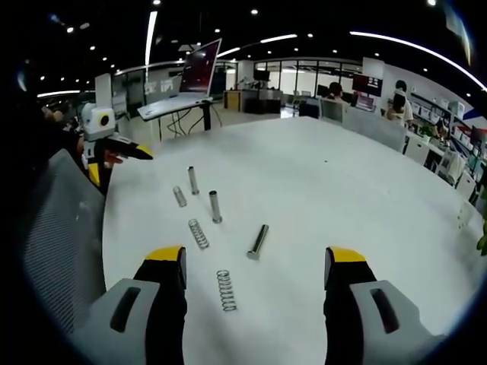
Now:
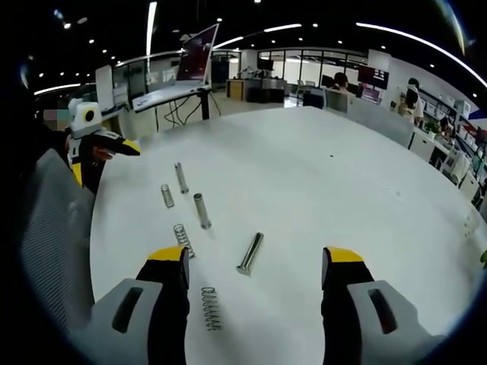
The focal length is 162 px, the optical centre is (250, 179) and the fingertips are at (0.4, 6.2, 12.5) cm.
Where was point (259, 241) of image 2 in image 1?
[265, 232]
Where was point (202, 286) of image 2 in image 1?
[217, 269]
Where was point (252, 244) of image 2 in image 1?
[258, 234]
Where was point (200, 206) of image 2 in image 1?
[214, 202]
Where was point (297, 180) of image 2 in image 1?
[296, 183]
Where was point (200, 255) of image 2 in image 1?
[213, 245]
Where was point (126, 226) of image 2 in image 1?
[140, 223]
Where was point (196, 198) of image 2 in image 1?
[212, 194]
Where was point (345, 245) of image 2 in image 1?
[346, 243]
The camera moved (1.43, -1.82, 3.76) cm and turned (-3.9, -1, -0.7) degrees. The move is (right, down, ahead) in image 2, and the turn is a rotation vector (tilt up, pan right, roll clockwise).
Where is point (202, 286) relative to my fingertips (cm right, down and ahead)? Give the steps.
Same point in image 1: (217, 269)
Lens distortion: too large to triangulate
Depth ≈ 14.9 cm
Right of the camera ≈ -5.4 cm
Down from the camera ≈ 12.2 cm
Offset = (right, down, depth) - fingertips = (-5.4, 12.2, 14.9) - (0.4, 6.2, 12.5) = (-5.8, 6.0, 2.4) cm
Is that point where the fingertips would close? no
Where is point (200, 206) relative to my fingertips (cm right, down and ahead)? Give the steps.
Same point in image 1: (214, 202)
Lens distortion: too large to triangulate
Depth ≈ 19.3 cm
Right of the camera ≈ -6.2 cm
Down from the camera ≈ 3.4 cm
Offset = (right, down, depth) - fingertips = (-6.2, 3.4, 19.3) - (0.4, 6.2, 12.5) = (-6.6, -2.8, 6.8) cm
Is that point where the fingertips would close? no
